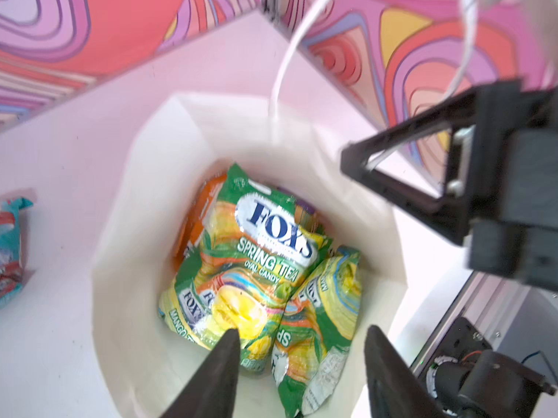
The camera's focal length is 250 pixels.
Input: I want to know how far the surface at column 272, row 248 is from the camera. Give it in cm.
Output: About 21.0cm from the camera.
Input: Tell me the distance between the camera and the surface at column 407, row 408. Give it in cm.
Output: The camera is 5.9cm from the surface at column 407, row 408.
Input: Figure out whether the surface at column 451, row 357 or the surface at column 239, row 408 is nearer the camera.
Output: The surface at column 239, row 408 is closest.
